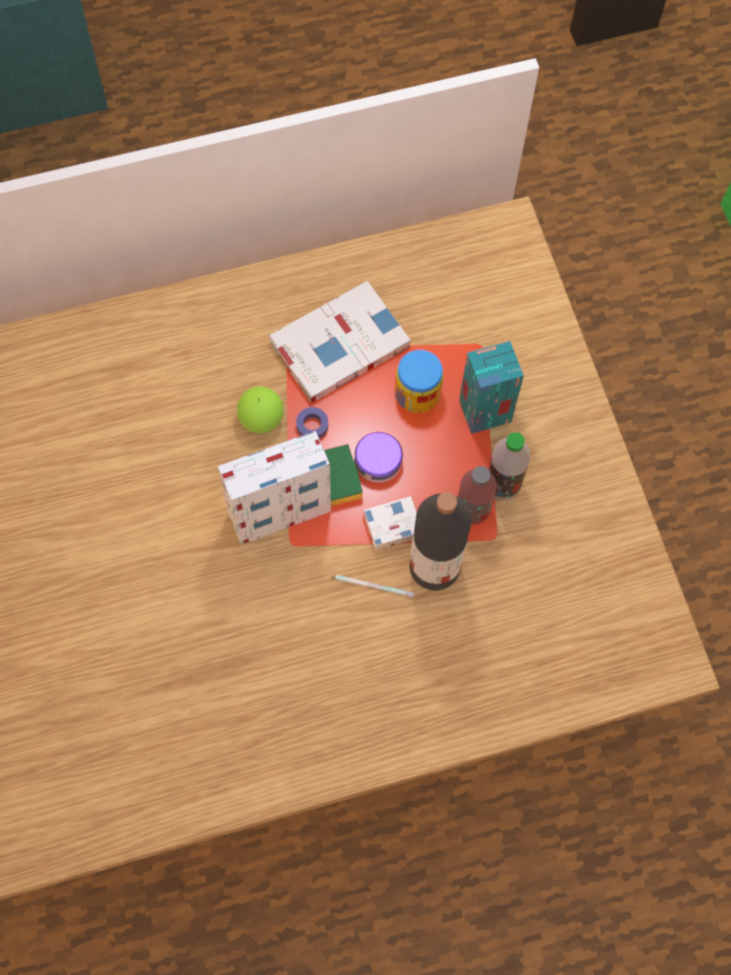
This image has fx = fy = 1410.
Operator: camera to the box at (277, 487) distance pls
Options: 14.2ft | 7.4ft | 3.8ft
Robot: 7.4ft
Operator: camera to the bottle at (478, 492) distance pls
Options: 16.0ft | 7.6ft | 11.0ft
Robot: 7.6ft
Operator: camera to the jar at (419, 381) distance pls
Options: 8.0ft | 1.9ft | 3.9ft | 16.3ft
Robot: 8.0ft
